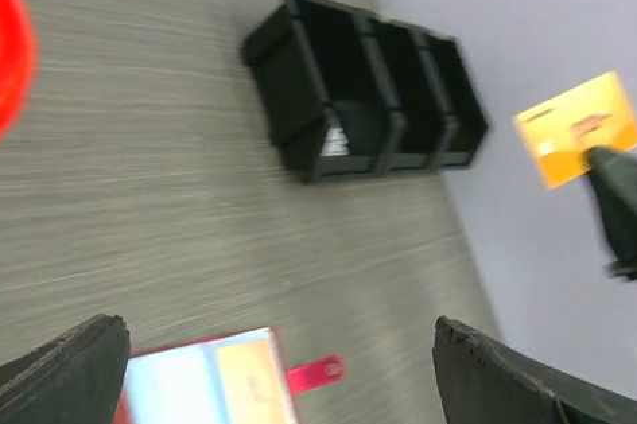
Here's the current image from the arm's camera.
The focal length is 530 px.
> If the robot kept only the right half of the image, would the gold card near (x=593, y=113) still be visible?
yes
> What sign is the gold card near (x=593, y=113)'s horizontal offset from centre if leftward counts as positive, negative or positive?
negative
